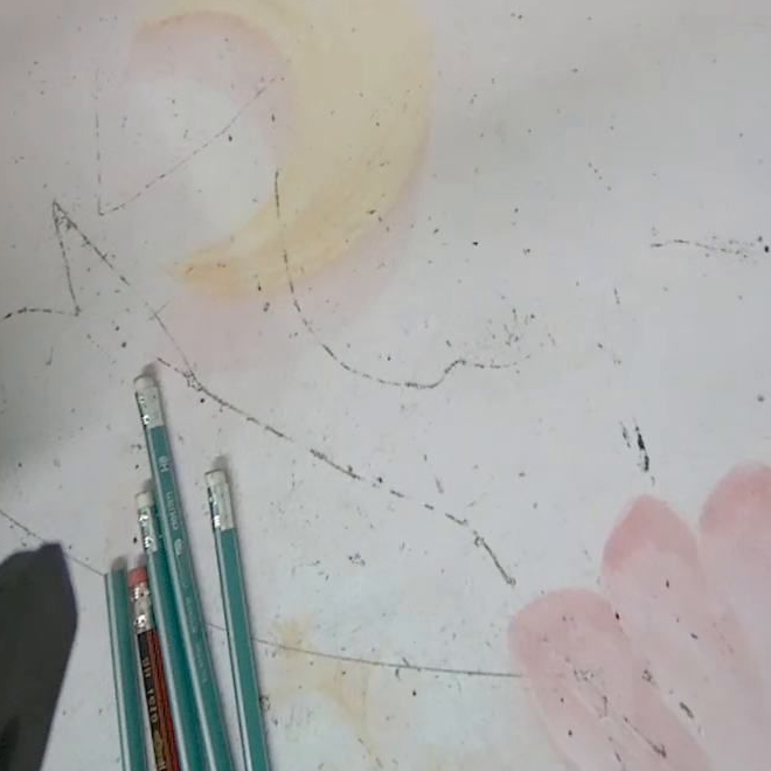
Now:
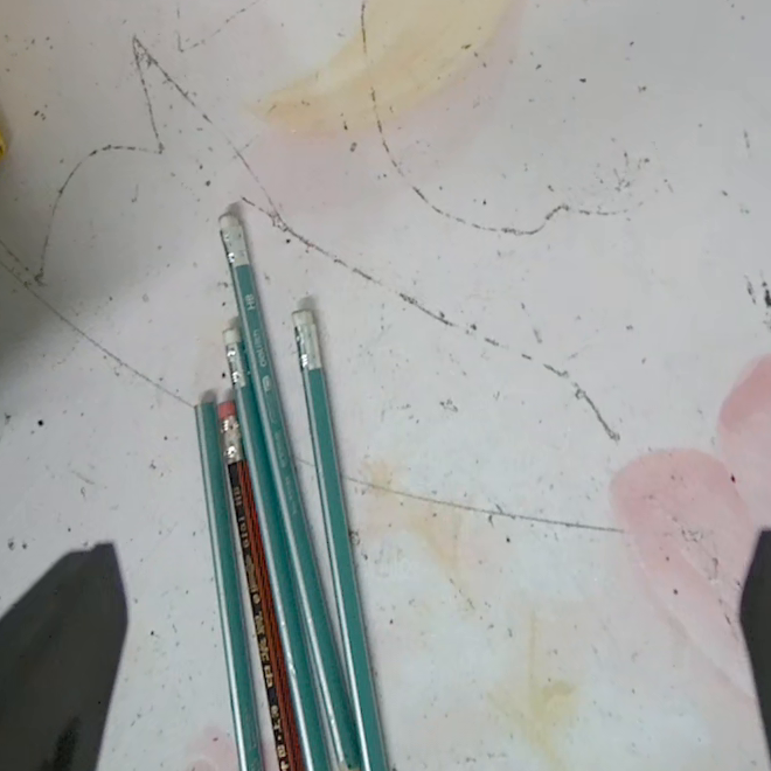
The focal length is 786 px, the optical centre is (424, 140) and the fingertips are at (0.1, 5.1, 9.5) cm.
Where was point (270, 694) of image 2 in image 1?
out of view
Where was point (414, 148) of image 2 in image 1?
[323, 308]
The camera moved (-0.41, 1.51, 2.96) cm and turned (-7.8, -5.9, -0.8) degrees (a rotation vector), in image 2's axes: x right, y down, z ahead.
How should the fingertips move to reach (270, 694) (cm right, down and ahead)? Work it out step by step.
Match in image 1: out of view, so can't triangulate
Depth by eye ≈ 25.5 cm
Right of the camera ≈ -5.0 cm
Down from the camera ≈ 16.8 cm
Offset = (right, down, depth) - fingertips = (-5.0, 16.8, 25.5) - (0.1, 5.1, 9.5) = (-5.1, 11.7, 16.0) cm
Would the fingertips close on that exact spot? no
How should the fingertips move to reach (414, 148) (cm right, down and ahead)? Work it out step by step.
Match in image 1: (323, 308)
Lens distortion: small, but non-square pixels can throw off triangulation
Depth by eye ≈ 27.8 cm
Right of the camera = (x - centre x) * depth / focal length = (414 - 424) * 27.8 / 786 = -0.4 cm
Down from the camera = (y - centre y) * depth / focal length = (148 - 140) * 27.8 / 786 = 0.3 cm
Offset = (right, down, depth) - fingertips = (-0.4, 0.3, 27.8) - (0.1, 5.1, 9.5) = (-0.5, -4.8, 18.3) cm
Would the fingertips close on that exact spot? no
